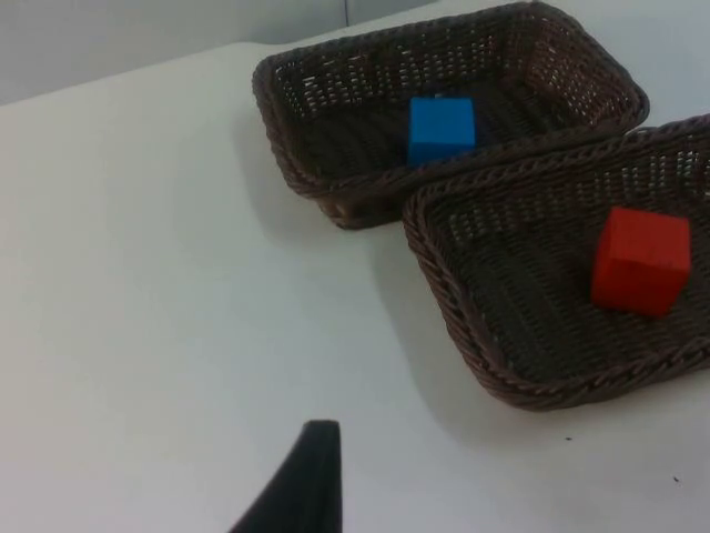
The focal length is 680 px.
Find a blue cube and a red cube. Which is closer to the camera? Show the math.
Blue cube: at (442, 130), depth ≈ 52.8 cm
Red cube: at (639, 261), depth ≈ 43.7 cm
Comparison: 43.7 < 52.8
Closer: red cube
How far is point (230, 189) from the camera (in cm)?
59.4
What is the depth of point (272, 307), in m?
0.51
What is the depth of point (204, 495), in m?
0.41
